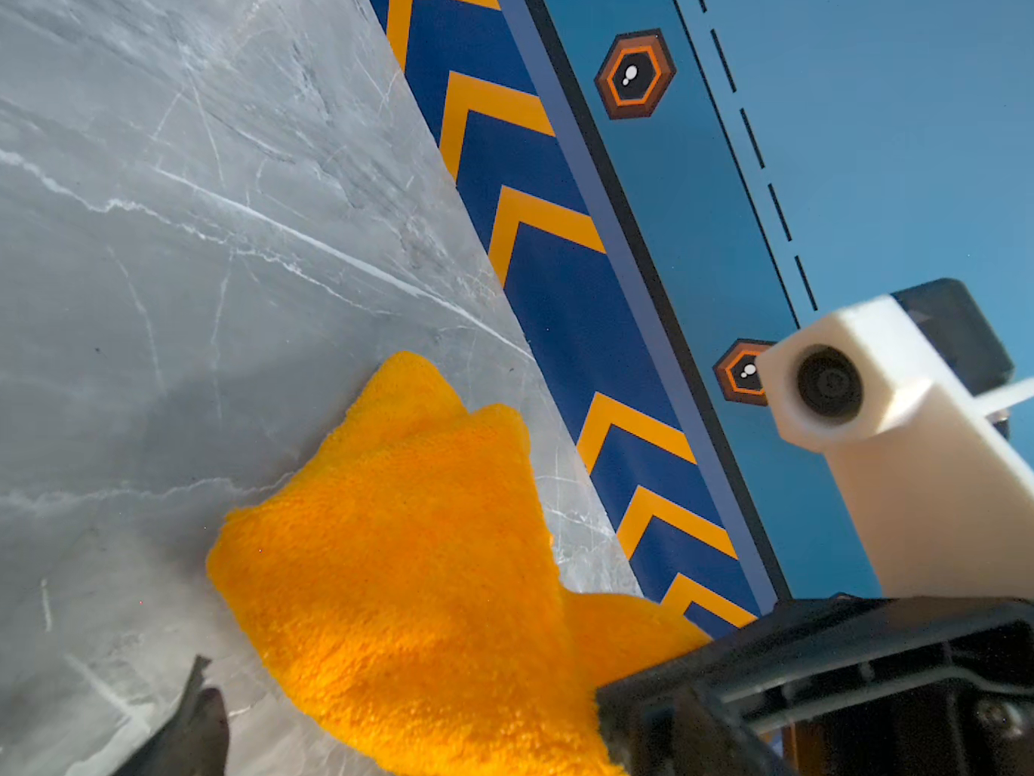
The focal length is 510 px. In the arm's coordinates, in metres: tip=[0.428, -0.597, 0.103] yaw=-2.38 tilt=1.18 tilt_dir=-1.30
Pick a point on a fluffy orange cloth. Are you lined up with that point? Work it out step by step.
Fluffy orange cloth: pixel (412, 620)
Where the gripper would land if it went straight down: (297, 712)
Offset right in the image: about 0.018 m
Offset up in the image: about 0.020 m
Image right, in the arm's axes = (cos(yaw), sin(yaw)) = (cos(-2.38), sin(-2.38)) = (-0.724, -0.690)
Image up, in the arm's axes = (-sin(yaw), cos(yaw)) = (0.690, -0.724)
Move = offset right * image right + offset up * image up = 0.018 * (-0.724, -0.690) + 0.020 * (0.690, -0.724) = (0.001, -0.027) m
Goal = tip + move = (0.428, -0.597) + (0.001, -0.027) = (0.429, -0.624) m
Length of the move = sqrt(0.001^2 + (-0.027)^2) = 0.027 m
Lined up (within 0.02 m)? 0.027 >= 0.02, so no
